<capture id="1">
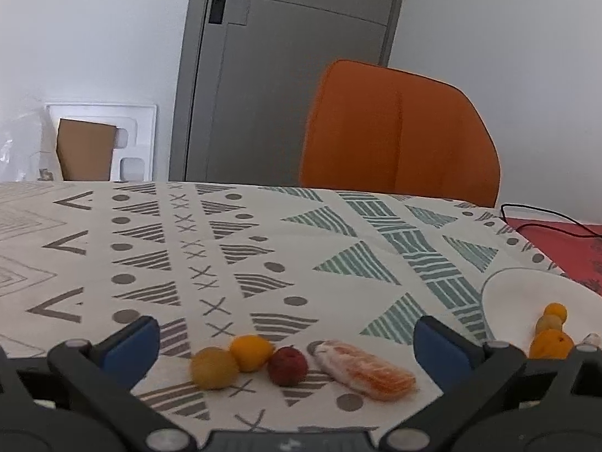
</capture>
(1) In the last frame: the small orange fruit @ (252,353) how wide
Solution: I'd estimate 1.0 inches.
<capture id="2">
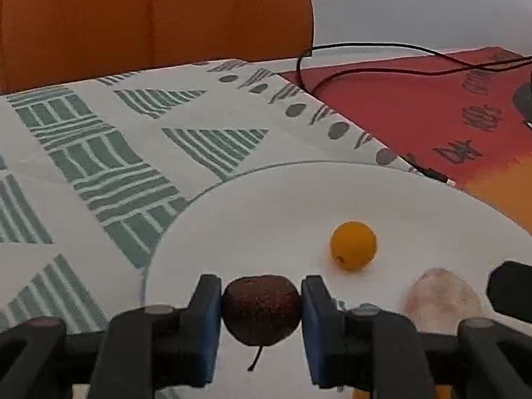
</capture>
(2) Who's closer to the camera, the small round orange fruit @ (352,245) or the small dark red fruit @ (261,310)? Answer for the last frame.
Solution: The small dark red fruit, I think.
